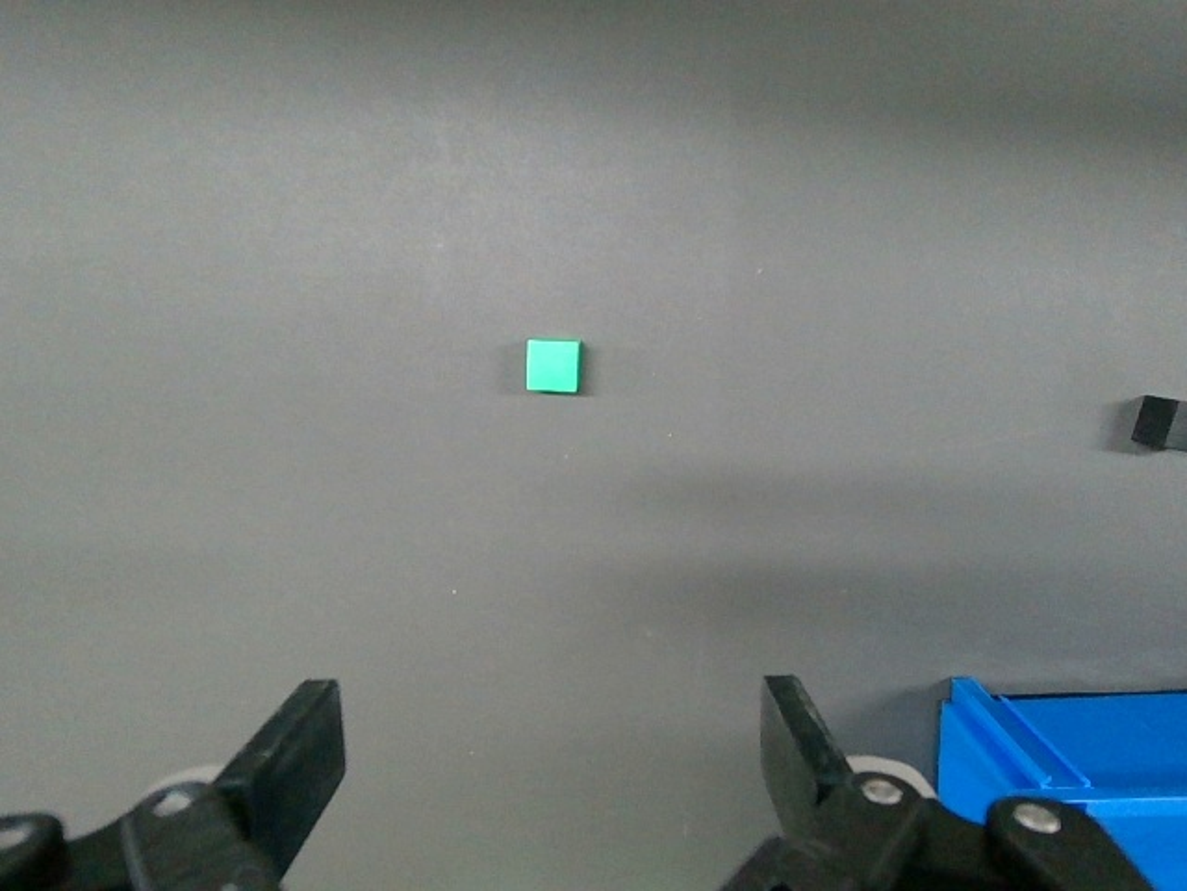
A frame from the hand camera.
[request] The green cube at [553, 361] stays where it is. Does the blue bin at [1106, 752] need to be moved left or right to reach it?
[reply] Left
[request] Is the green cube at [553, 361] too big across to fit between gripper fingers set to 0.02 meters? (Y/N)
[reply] Y
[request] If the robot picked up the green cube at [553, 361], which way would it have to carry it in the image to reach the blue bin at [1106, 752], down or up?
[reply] Down
